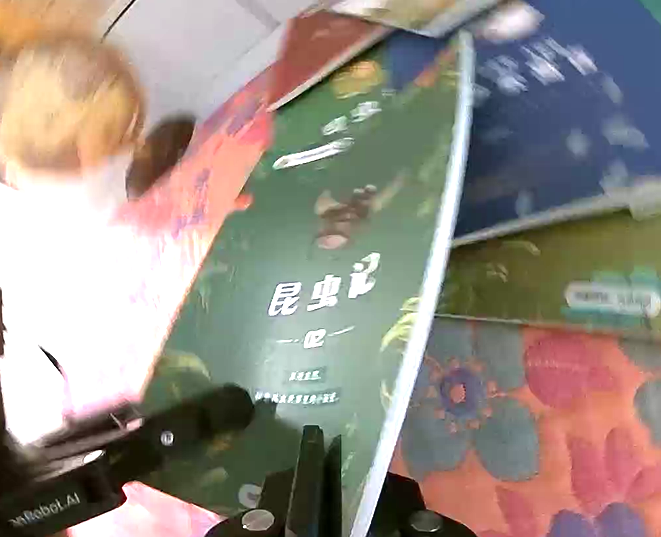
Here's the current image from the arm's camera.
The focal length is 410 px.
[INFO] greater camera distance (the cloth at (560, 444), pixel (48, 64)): pixel (48, 64)
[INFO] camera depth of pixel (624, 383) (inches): 4.6
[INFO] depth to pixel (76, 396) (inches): 15.5
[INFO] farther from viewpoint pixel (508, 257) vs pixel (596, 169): pixel (508, 257)
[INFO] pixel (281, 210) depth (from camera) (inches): 8.7
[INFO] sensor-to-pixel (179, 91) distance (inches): 20.5
